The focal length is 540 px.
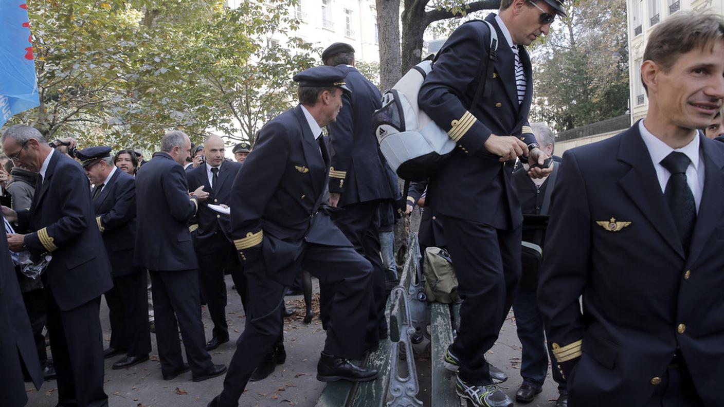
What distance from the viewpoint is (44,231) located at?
4234 millimetres

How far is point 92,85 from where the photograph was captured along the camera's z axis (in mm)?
10930

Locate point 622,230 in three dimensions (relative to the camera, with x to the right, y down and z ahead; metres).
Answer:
(0.90, 0.09, 1.87)

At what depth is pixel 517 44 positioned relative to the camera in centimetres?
340

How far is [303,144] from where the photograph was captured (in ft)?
13.0

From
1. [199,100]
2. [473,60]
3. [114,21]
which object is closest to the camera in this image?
[473,60]

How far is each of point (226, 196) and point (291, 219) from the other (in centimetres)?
328

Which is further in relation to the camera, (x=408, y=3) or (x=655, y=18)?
(x=655, y=18)

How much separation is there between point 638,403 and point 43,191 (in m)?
4.49

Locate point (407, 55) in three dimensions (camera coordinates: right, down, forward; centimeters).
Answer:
(92, -300, 1102)

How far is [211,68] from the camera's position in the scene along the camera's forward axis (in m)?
12.8

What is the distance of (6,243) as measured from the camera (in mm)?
3307

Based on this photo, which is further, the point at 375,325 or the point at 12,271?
the point at 375,325

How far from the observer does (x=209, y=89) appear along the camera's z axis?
45.7 ft

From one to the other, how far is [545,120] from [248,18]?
31484 mm

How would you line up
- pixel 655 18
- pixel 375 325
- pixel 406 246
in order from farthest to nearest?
pixel 655 18, pixel 406 246, pixel 375 325

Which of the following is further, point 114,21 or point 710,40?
point 114,21

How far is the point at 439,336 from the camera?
180 inches

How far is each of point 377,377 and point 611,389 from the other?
2.67 m

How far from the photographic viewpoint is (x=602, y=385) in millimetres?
1812

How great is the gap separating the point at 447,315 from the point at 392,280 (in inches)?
60.4

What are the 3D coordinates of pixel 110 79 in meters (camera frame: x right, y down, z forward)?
(-5.12, -2.52, 11.07)

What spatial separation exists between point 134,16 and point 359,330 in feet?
51.4
